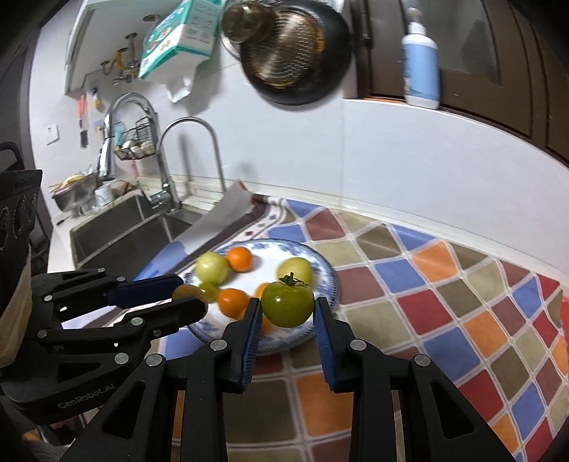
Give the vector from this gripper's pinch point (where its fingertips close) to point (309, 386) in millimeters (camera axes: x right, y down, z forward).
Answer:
(21, 105, 57)

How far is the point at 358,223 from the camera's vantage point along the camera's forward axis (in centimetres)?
38.0

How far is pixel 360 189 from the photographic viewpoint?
14.90 inches

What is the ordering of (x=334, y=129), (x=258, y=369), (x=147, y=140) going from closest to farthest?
(x=258, y=369)
(x=334, y=129)
(x=147, y=140)

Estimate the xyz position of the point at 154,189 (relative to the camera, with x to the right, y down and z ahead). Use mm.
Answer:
(-577, -241, 803)

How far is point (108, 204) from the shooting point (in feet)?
2.49

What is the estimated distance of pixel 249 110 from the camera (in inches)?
16.08

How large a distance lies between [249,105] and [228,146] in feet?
0.42

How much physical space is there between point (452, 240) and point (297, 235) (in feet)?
0.95

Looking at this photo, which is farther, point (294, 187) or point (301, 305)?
point (294, 187)

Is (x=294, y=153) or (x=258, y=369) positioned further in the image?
(x=294, y=153)

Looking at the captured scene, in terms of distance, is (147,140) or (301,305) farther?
(147,140)

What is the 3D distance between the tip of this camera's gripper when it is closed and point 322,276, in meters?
0.18

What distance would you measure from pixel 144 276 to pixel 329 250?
0.36 metres

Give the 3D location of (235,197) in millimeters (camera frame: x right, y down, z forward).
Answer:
(-113, -102, 458)

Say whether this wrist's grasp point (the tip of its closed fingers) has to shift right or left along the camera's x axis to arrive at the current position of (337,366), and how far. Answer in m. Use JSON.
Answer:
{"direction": "right", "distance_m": 0.017}

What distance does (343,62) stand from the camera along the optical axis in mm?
250

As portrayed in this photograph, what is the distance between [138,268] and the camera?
0.40 meters

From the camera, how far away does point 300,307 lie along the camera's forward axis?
0.370 ft

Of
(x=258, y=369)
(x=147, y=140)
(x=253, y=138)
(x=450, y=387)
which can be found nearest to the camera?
(x=450, y=387)

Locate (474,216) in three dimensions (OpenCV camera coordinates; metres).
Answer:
(0.317, -0.049, 0.269)

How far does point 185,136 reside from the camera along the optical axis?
563 mm

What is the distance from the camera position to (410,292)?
0.28 meters

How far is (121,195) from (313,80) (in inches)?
39.28

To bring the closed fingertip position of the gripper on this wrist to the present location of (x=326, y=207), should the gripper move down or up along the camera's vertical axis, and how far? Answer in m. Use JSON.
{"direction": "up", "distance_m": 0.107}

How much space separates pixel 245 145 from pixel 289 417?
0.51m

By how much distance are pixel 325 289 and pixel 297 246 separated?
0.10m
